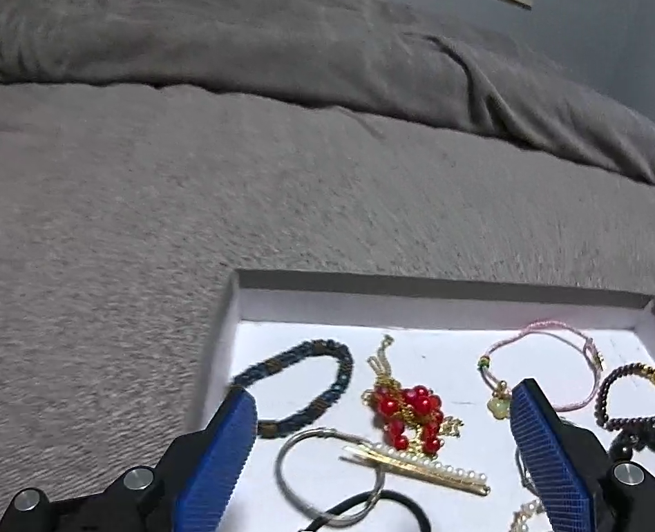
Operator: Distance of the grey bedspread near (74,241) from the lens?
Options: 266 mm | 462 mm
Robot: 266 mm
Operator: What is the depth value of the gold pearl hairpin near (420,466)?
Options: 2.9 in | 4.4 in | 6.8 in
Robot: 6.8 in
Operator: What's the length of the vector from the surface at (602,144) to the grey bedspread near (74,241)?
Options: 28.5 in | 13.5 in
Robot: 28.5 in
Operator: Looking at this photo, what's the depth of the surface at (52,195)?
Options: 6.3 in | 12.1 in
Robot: 12.1 in
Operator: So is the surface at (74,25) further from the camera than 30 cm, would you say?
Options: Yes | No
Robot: Yes
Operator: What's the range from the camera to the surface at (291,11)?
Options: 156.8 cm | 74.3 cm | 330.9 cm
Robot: 74.3 cm
